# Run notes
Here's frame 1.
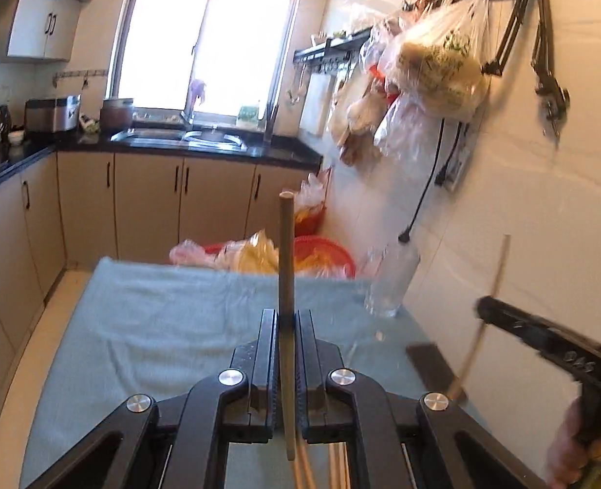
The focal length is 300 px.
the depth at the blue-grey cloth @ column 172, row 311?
0.496 m

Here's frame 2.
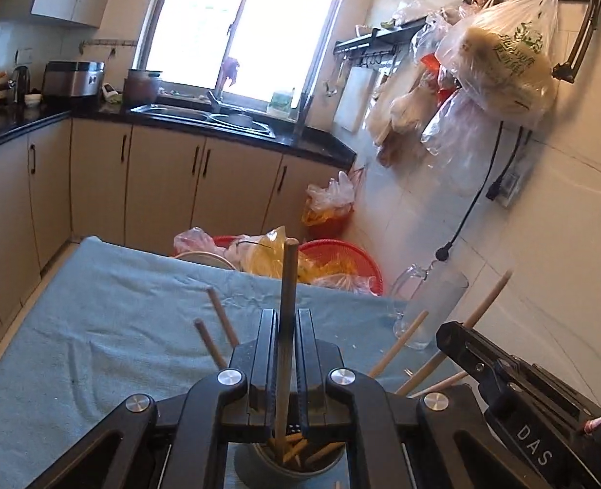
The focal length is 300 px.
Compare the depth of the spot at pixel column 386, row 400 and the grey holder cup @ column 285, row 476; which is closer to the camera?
The spot at pixel column 386, row 400

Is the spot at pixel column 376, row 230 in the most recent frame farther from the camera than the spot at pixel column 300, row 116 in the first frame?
No

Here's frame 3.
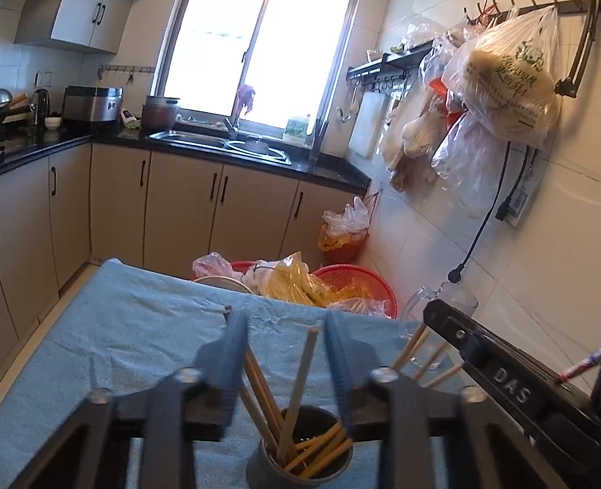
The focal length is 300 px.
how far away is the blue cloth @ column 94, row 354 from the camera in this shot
0.312 m

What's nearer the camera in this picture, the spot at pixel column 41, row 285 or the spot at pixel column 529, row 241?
The spot at pixel column 529, row 241

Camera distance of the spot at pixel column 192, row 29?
1.520 m

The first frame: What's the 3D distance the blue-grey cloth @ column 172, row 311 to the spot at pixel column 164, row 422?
0.482 m

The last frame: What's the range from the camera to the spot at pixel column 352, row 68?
1.608 m

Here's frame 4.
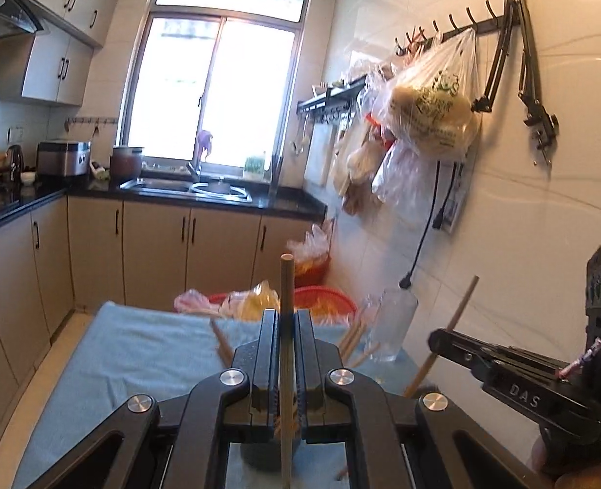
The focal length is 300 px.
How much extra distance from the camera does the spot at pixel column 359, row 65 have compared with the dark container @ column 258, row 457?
0.655 m

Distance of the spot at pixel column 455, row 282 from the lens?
0.676 m

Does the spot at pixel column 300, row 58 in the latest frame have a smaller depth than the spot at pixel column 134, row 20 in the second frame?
No

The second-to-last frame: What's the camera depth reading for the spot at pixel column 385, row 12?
1.480 m

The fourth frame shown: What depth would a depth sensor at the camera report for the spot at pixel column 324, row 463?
0.346 m

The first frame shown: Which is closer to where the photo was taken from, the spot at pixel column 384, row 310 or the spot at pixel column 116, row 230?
The spot at pixel column 384, row 310

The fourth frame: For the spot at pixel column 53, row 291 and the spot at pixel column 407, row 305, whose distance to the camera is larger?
The spot at pixel column 53, row 291

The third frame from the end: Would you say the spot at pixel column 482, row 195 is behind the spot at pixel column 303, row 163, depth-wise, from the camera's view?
No

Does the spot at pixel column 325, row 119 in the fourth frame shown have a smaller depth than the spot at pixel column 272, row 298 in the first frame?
No

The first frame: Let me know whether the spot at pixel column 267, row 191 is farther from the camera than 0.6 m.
Yes

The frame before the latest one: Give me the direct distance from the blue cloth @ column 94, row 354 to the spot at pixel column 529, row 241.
0.800 m

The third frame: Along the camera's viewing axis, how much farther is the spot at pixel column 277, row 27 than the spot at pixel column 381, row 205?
0.316 m

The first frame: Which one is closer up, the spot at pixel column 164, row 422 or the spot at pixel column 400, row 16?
The spot at pixel column 164, row 422

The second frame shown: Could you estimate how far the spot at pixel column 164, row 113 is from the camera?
1.319 m

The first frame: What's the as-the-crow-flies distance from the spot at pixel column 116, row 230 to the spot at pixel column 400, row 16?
1.630 m

